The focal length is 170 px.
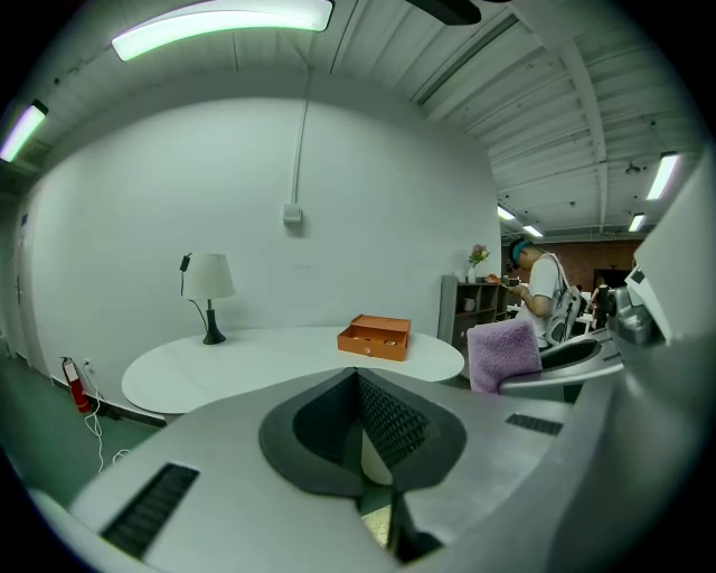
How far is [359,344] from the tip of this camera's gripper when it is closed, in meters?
0.481

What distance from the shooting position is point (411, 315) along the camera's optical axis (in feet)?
3.531

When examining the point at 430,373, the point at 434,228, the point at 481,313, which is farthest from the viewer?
the point at 481,313

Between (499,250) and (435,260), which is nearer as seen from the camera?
(435,260)

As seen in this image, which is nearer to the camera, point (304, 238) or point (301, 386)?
point (301, 386)

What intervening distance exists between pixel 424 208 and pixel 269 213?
0.967 metres

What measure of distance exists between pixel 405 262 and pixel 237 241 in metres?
0.943

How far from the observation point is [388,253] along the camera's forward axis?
98.3 centimetres

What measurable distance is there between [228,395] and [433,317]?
120.4cm

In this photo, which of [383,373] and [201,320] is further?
[201,320]

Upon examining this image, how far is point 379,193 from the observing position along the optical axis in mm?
936

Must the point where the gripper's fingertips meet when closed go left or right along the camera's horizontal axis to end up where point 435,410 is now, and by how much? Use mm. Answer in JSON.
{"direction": "right", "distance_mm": 23}

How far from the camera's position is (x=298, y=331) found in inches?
30.97

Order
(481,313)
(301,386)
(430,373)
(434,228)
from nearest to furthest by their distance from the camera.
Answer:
(301,386) < (430,373) < (434,228) < (481,313)

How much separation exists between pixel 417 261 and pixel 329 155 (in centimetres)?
84.3

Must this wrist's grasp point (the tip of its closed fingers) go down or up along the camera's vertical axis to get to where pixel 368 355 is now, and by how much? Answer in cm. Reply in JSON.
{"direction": "down", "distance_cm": 18.1}

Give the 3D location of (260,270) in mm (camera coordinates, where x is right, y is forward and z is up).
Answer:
(-468, 764, 85)

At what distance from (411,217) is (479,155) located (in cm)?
138.0

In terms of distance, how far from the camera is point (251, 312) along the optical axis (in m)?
0.765

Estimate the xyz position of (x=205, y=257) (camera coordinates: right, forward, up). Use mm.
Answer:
(-555, 499, 110)

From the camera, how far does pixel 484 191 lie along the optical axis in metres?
1.303

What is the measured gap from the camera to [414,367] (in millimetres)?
483

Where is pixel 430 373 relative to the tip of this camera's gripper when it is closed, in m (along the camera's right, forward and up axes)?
(0.212, 0.336, -0.200)

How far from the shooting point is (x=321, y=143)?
0.797 meters

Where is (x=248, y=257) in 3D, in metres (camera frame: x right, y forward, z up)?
(-0.521, 0.741, 0.145)

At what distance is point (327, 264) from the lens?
871 millimetres

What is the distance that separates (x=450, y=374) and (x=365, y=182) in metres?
1.016
